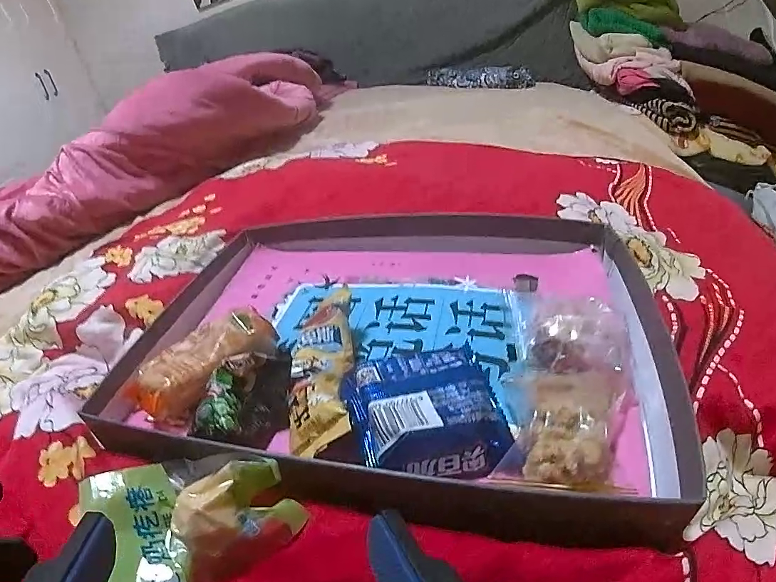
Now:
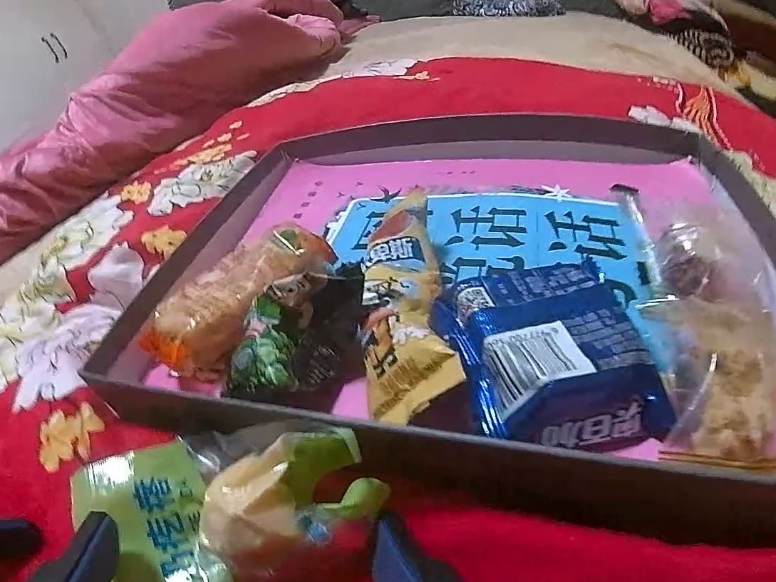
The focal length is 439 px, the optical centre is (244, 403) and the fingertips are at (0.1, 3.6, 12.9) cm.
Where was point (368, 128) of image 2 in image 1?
[319, 222]
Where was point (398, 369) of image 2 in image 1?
[310, 423]
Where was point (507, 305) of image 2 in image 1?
[390, 380]
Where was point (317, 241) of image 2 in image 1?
[265, 323]
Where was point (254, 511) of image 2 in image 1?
[209, 509]
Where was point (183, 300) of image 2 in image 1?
[161, 364]
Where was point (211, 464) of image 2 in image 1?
[176, 483]
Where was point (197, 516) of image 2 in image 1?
[168, 515]
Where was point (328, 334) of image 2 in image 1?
[266, 396]
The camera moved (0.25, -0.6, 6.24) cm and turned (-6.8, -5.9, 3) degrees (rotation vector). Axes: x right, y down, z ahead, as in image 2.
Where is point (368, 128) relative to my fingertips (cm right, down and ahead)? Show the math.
Same point in image 1: (319, 222)
Lens distortion: too large to triangulate
Depth ≈ 24.1 cm
Right of the camera ≈ 8.2 cm
Down from the camera ≈ -18.2 cm
Offset = (right, down, depth) - fingertips = (8.2, -18.2, 24.1) - (0.1, 3.6, 12.9) = (8.1, -21.8, 11.2) cm
Between the fingers? no
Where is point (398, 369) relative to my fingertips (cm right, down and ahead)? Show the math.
Same point in image 1: (310, 423)
Lens distortion: too large to triangulate
Depth ≈ 12.3 cm
Right of the camera ≈ 4.5 cm
Down from the camera ≈ -1.0 cm
Offset = (right, down, depth) - fingertips = (4.5, -1.0, 12.3) - (0.1, 3.6, 12.9) = (4.4, -4.6, -0.6) cm
Between the fingers? no
